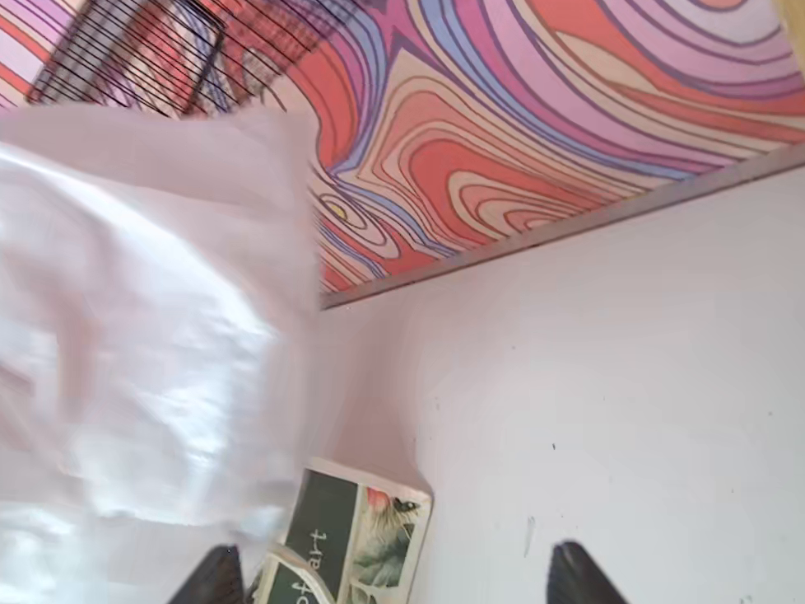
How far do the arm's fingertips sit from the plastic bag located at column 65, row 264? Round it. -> The plastic bag located at column 65, row 264 is 17 centimetres away.
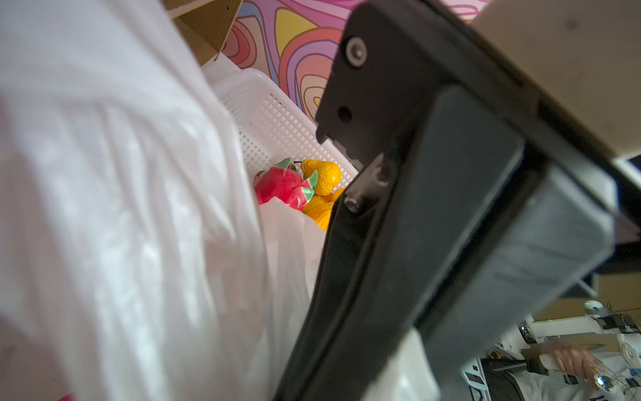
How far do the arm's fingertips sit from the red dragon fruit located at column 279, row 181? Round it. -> The red dragon fruit located at column 279, row 181 is 26 centimetres away.
